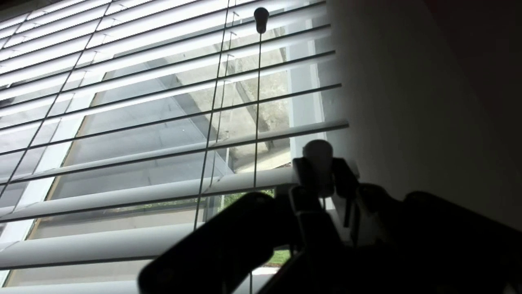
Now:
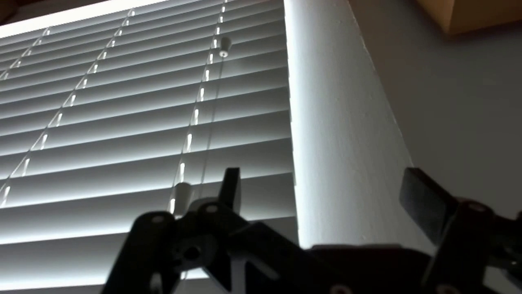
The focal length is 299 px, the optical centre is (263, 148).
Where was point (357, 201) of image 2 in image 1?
hidden
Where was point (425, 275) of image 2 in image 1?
on the gripper
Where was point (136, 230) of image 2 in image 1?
on the gripper
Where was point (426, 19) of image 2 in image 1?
out of view
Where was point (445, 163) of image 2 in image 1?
out of view
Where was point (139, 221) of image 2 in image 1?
on the gripper
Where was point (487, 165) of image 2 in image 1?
out of view
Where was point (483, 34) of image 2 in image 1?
out of view
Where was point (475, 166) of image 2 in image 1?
out of view
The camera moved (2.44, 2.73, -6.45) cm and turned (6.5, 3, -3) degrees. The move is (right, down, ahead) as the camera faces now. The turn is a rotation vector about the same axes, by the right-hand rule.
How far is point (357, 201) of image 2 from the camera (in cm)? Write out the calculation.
In image 1: hidden, so can't triangulate
Depth by eye ≈ 28.6 cm
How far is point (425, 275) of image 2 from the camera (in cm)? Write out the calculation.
In image 1: it moves with the camera, so can't triangulate
Depth by eye ≈ 7.4 cm
